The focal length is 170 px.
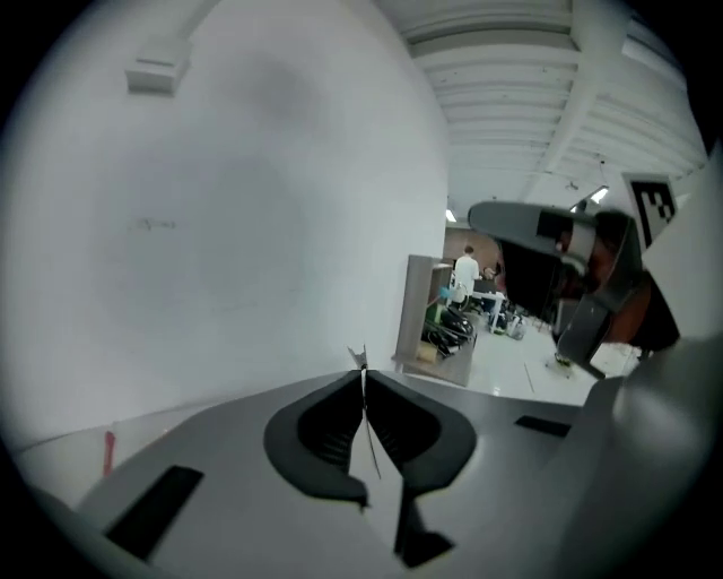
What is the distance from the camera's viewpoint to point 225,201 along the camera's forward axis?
222 mm

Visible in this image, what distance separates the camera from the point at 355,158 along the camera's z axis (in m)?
0.432

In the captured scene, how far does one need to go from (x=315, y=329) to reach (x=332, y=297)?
101 millimetres

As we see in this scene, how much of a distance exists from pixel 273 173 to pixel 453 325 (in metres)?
1.245

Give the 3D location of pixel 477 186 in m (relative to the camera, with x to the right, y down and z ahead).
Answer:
(2.141, -1.917, 2.506)

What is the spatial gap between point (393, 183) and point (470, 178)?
283.3 centimetres

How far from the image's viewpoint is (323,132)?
326 mm

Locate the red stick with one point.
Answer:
[110, 450]

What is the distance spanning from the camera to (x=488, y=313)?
3.053 m

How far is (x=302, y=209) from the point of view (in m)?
0.347

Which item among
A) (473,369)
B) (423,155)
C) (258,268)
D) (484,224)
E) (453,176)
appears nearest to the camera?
(484,224)

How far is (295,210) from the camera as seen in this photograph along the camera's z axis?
1.097 ft

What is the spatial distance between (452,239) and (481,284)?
7.558 ft

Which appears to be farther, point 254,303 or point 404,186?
point 404,186

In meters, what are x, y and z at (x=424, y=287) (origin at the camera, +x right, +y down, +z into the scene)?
(0.327, -0.010, 0.856)

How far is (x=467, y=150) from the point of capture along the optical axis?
1.654m

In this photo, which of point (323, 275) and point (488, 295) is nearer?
point (323, 275)

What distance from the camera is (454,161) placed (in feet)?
6.439
